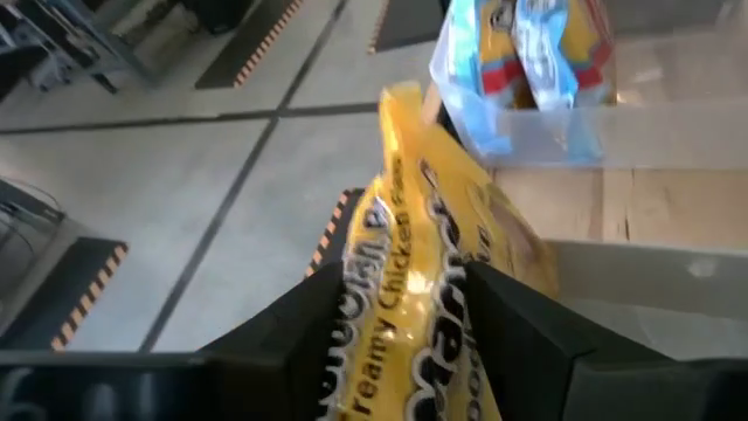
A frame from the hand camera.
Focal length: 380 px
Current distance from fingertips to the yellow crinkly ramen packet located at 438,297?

2.2 cm

